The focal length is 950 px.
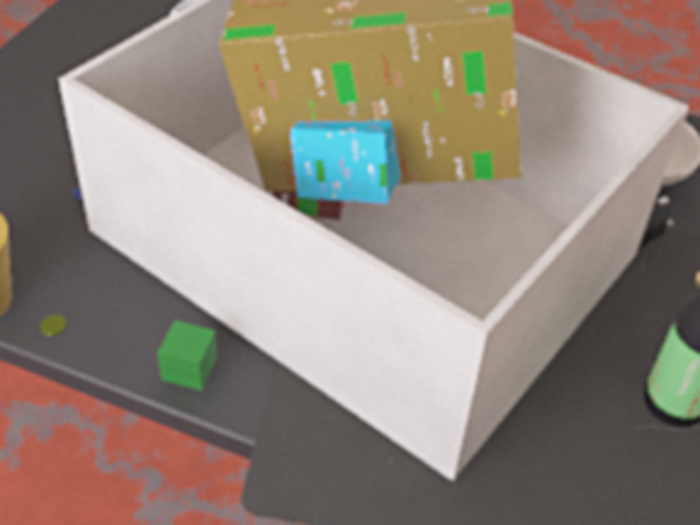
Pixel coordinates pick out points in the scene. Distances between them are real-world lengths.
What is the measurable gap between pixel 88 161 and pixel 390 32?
292mm

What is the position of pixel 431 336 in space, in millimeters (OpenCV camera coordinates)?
(53, 48, 624)

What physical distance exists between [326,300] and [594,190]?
307mm

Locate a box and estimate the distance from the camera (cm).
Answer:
(382, 74), 69.2 cm

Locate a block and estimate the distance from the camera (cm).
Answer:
[188,356], 73.6 cm

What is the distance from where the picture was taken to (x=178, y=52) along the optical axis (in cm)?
83.5

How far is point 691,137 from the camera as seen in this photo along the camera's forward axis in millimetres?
958

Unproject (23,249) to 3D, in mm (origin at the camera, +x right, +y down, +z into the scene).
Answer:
(-296, -12, 851)

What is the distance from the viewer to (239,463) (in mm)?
1572

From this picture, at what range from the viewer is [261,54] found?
2.260 feet

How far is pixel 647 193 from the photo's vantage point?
78.7 centimetres

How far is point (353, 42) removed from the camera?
673 mm

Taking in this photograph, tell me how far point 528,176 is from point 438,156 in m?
0.176

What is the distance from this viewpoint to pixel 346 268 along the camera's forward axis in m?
0.641

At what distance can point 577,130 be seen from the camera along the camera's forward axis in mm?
828
